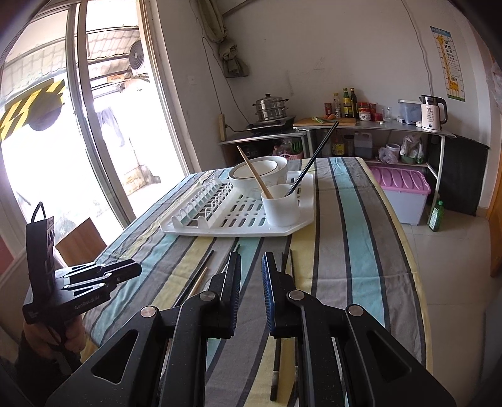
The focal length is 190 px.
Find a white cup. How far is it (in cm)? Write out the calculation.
Position in the image: (281, 209)
Endpoints: (264, 209), (297, 202)
Apparent size = √((297 − 264)² + (209 − 202)²) = 34 px
Actual size ≈ 6.4 cm
Distance from the camera = focal length × actual size / apparent size = 190 × 6.4 / 34 = 35.8 cm
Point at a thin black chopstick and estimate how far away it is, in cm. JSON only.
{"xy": [298, 180], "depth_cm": 34.0}
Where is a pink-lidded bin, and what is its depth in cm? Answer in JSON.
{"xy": [407, 190], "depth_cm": 96.3}
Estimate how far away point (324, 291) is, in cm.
23.5
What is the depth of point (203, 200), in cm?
56.2
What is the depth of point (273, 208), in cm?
34.6
